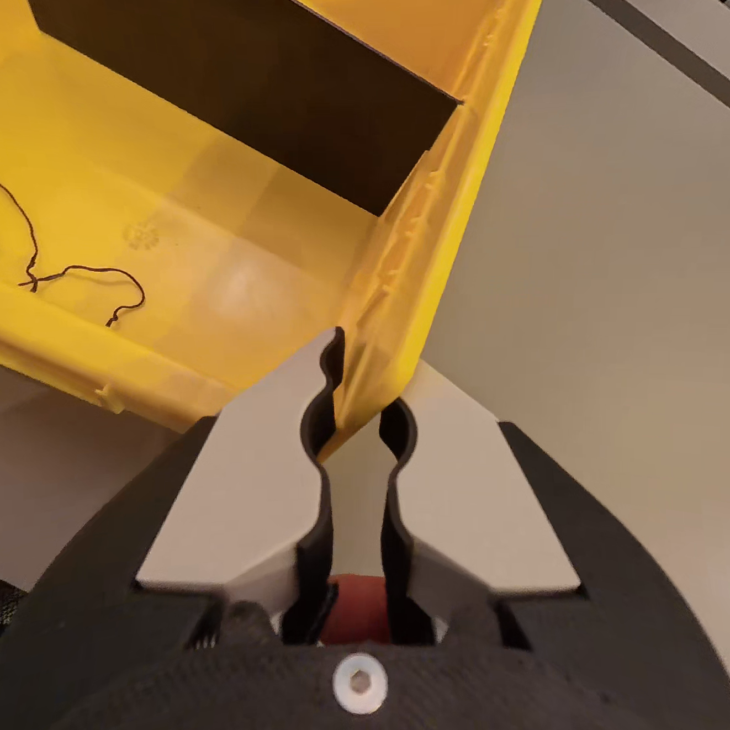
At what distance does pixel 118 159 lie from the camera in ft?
0.658

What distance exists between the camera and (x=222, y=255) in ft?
0.658

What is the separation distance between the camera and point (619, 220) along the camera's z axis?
31.3cm

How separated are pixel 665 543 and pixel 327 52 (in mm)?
274

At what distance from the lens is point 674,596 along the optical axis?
62 mm

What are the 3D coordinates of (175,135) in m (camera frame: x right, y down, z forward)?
(-0.091, -0.109, 0.214)

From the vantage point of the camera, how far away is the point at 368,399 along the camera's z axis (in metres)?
0.107

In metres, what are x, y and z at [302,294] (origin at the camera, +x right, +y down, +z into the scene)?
(-0.029, -0.032, 0.206)

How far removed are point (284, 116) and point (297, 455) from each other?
0.176 metres

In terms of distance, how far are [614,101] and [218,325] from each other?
37.1 centimetres

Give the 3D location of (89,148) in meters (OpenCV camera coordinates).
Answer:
(-0.122, -0.095, 0.198)

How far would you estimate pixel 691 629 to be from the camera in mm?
59

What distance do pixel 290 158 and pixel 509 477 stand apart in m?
0.196

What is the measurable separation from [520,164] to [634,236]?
0.306 ft

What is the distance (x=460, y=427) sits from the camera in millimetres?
93

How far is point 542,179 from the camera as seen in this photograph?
0.301 meters

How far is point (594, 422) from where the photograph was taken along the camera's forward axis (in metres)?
0.240
